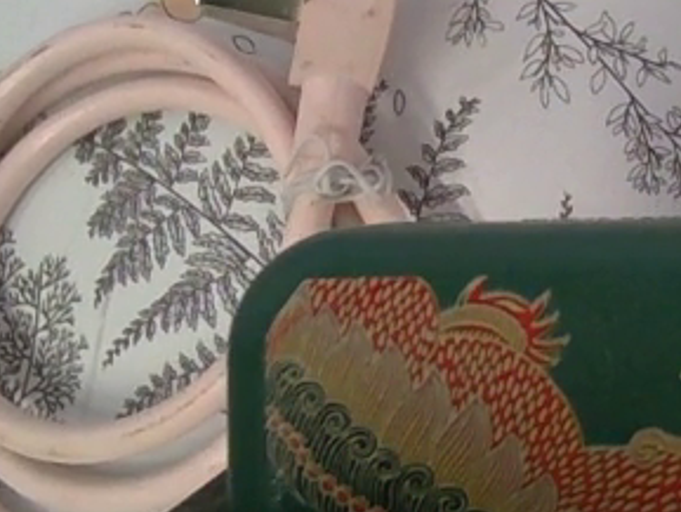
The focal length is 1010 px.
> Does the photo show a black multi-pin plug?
no
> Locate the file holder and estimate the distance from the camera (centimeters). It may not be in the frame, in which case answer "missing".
missing
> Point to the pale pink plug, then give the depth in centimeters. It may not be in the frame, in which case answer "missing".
column 338, row 34, 17.4 cm
